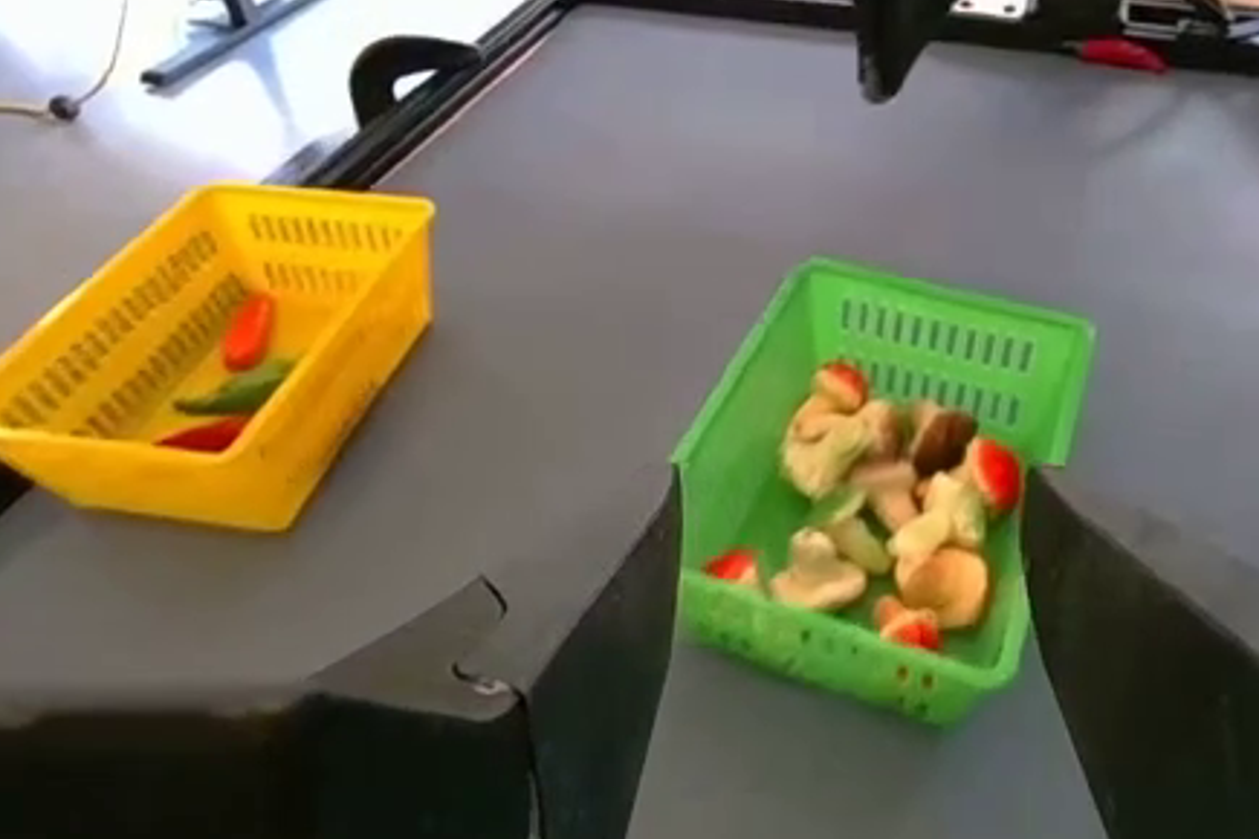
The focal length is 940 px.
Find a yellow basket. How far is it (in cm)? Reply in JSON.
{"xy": [253, 232], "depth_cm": 42.3}
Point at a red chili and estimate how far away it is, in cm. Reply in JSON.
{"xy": [253, 325], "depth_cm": 41.7}
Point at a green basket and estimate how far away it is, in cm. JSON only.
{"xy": [973, 351], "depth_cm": 35.3}
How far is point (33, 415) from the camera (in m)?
0.339
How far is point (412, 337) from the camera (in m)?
0.414
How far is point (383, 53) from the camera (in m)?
0.577
